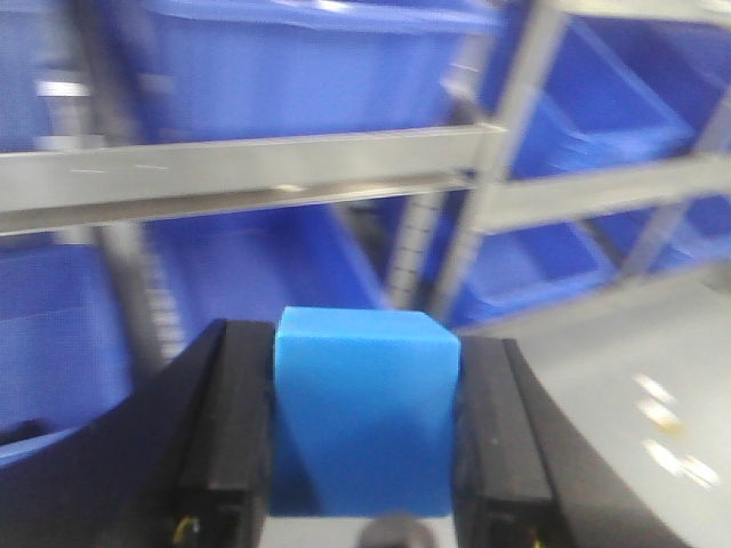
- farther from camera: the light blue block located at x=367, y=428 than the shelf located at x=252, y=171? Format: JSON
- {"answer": false}
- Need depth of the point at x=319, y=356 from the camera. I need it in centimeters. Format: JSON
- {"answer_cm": 10.3}
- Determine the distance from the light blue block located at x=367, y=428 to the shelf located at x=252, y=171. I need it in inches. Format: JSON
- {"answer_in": 20.0}
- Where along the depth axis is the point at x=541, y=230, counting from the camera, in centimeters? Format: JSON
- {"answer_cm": 155.0}
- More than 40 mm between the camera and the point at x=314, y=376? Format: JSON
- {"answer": true}
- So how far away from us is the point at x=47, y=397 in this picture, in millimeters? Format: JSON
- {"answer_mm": 892}
